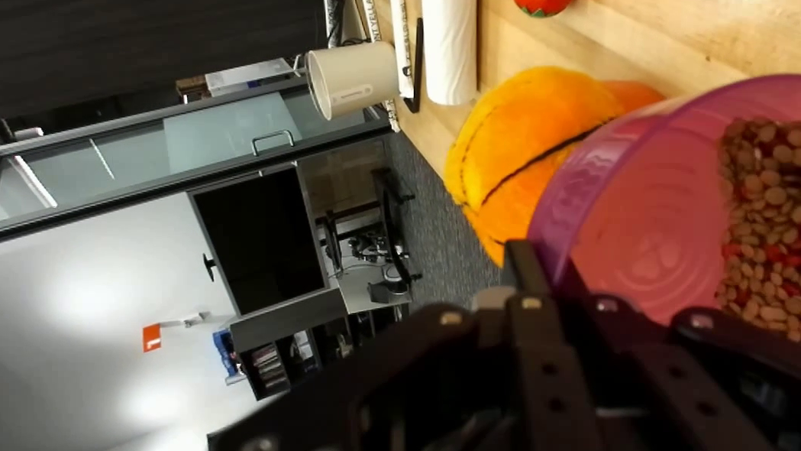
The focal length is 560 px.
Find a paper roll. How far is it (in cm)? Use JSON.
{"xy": [455, 60], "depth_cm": 55.6}
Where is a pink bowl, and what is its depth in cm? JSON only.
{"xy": [631, 216], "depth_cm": 19.0}
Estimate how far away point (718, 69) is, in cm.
31.2
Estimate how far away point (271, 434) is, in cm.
8.6
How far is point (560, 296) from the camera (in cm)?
13.8
